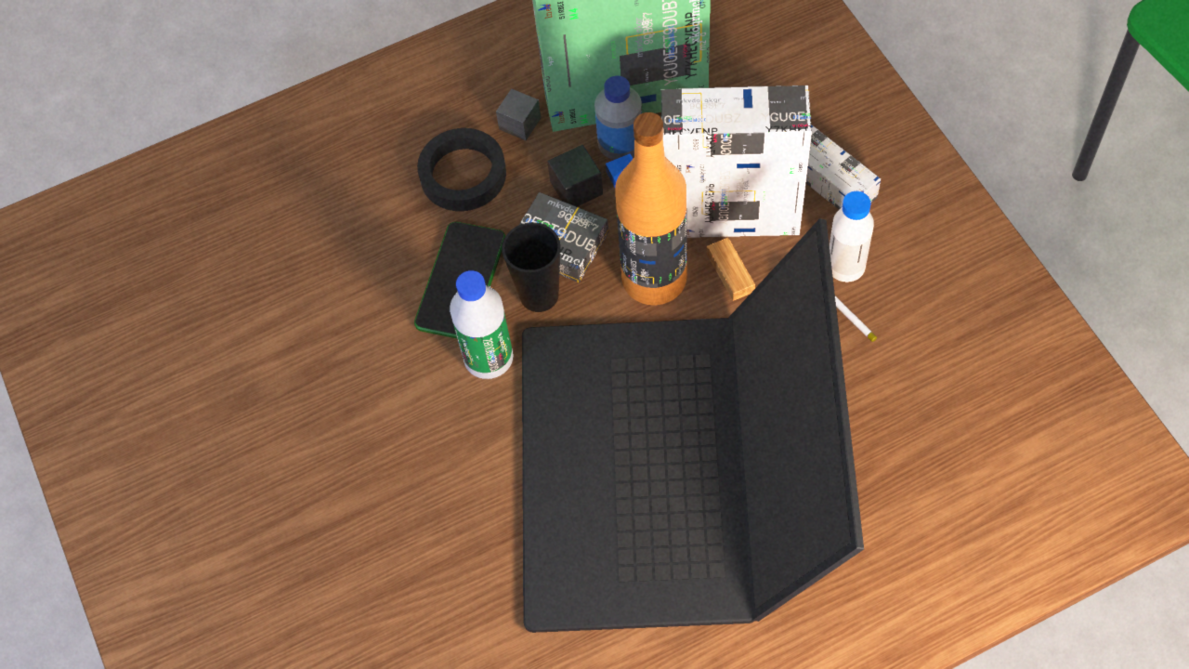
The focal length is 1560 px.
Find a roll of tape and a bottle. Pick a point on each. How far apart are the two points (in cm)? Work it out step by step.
Roll of tape: pixel (456, 143), depth ≈ 191.0 cm
Bottle: pixel (651, 218), depth ≈ 164.1 cm
Gap across the image ≈ 25.5 cm
Depth gap = 191.0 - 164.1 = 26.9 cm
Straight-line distance = √(gap across the image² + depth gap²) = √(25.5² + 26.9²) = 37.1 cm
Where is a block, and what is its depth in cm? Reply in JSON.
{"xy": [518, 114], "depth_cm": 189.5}
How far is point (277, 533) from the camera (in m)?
1.695
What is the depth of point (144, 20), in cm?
326.7
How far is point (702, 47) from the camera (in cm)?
183.6
